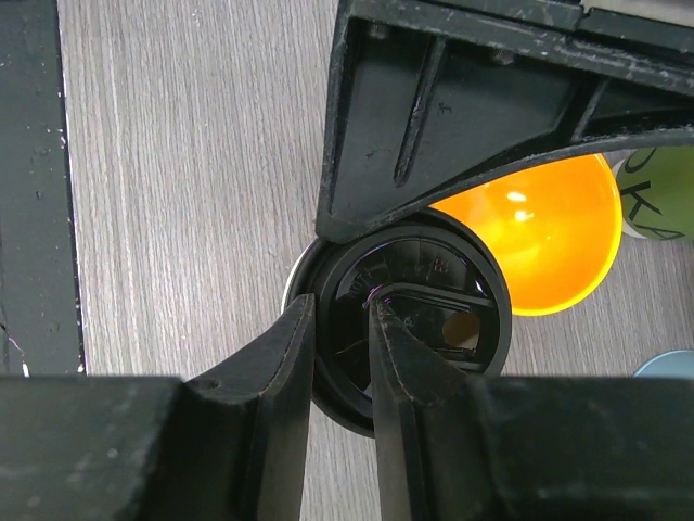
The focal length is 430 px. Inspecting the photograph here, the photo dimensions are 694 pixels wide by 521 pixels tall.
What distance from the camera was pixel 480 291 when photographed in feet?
0.534

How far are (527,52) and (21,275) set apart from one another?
0.286m

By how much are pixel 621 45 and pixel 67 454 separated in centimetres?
11.5

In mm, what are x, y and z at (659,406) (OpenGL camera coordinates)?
(24, -11, -33)

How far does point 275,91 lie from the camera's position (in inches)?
10.85

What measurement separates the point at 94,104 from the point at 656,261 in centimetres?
39.3

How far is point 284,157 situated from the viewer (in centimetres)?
27.3

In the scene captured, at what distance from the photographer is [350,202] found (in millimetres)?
130

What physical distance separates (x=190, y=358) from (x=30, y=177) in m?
0.145

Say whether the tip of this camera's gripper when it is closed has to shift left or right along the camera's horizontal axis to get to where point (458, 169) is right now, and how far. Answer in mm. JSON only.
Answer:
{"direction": "right", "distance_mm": 34}

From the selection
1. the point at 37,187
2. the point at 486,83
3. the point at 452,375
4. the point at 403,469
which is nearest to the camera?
the point at 403,469

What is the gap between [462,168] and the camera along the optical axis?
11.9 centimetres

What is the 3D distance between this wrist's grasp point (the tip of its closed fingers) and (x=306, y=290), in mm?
15

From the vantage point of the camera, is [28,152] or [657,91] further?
[28,152]

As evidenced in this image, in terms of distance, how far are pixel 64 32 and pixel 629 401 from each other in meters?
0.339

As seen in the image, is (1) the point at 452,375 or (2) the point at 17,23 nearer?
(1) the point at 452,375

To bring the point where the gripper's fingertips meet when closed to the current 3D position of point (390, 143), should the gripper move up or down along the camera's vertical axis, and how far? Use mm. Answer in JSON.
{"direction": "up", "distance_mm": 50}

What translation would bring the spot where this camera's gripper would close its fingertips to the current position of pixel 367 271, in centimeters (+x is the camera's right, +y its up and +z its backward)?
(0.9, 1.4, -0.1)

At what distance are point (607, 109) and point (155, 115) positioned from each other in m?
0.253

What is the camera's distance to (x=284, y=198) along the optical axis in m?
0.272

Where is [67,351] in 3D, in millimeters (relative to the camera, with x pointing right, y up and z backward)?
(-166, -54, -249)

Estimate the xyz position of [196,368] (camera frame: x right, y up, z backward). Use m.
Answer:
(-0.093, -0.066, -0.258)

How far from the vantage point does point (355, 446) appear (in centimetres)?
26.7

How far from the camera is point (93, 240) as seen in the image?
0.255 metres

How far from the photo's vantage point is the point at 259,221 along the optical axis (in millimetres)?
269

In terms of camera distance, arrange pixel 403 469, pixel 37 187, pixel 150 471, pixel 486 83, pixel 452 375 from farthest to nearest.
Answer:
pixel 37 187, pixel 486 83, pixel 452 375, pixel 403 469, pixel 150 471
